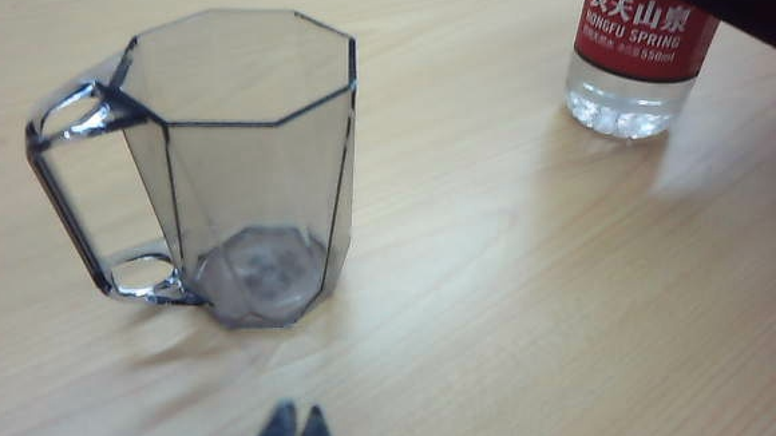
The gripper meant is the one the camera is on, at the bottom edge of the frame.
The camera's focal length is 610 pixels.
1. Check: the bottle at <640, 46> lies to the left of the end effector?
no
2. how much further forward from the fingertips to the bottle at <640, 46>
0.239 m
